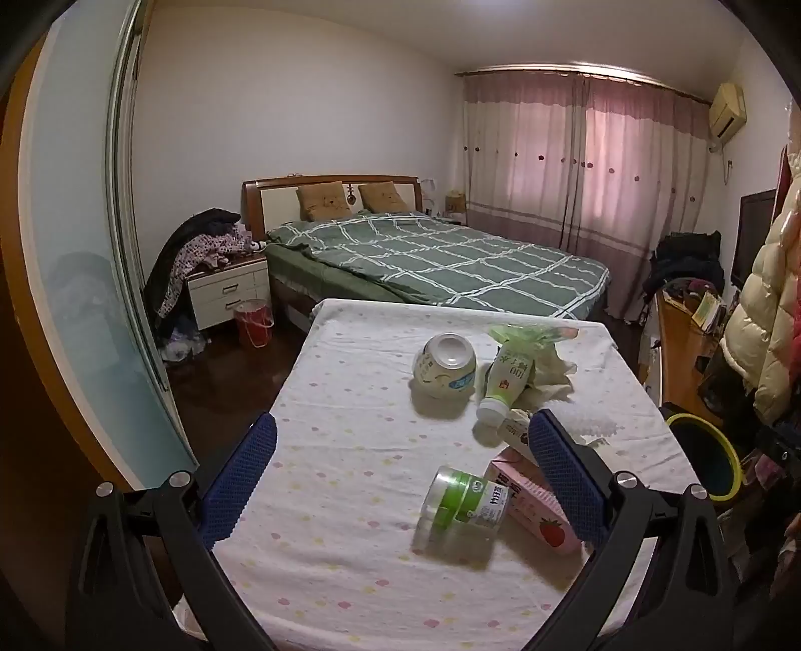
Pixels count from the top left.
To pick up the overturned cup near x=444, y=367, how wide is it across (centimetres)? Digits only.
8
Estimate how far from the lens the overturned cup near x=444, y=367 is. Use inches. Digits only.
15
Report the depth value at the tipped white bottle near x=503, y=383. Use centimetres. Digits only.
37
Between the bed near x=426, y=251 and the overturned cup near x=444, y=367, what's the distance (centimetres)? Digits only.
164
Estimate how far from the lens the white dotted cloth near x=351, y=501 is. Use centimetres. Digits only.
27
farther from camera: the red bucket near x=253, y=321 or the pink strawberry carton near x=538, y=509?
red bucket
